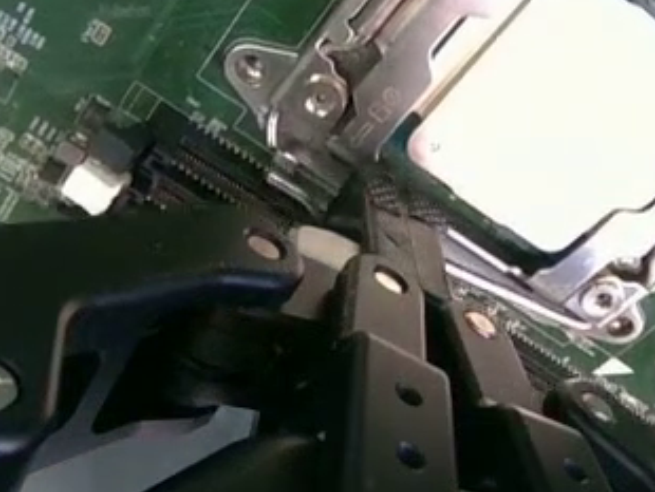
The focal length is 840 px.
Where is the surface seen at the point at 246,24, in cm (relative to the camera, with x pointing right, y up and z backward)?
(-1.4, 3.8, -14.6)

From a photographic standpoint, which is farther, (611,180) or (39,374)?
(611,180)

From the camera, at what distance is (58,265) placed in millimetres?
88

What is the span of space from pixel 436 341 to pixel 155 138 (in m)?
0.063

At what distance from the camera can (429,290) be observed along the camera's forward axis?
0.421 ft

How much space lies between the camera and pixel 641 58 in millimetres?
135

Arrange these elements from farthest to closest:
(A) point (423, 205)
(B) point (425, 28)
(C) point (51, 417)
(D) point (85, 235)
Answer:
1. (A) point (423, 205)
2. (B) point (425, 28)
3. (D) point (85, 235)
4. (C) point (51, 417)

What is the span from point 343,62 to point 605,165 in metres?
0.049

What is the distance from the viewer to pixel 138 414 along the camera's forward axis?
0.102m

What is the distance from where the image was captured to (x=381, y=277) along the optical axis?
0.122m

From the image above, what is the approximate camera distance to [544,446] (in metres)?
0.094

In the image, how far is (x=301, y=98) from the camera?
0.146 meters

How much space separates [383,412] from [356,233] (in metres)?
0.057

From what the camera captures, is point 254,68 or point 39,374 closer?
point 39,374

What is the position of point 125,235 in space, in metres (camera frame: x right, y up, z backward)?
(-0.024, 0.001, -0.098)

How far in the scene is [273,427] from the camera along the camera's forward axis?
10.7cm

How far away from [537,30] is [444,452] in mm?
77

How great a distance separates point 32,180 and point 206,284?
0.084 m

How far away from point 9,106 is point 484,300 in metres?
0.102

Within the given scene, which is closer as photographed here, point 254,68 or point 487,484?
point 487,484

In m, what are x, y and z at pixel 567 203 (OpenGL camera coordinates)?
(0.044, 0.008, -0.153)

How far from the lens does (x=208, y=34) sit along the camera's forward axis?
0.147 m

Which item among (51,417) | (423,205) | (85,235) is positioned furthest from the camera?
(423,205)
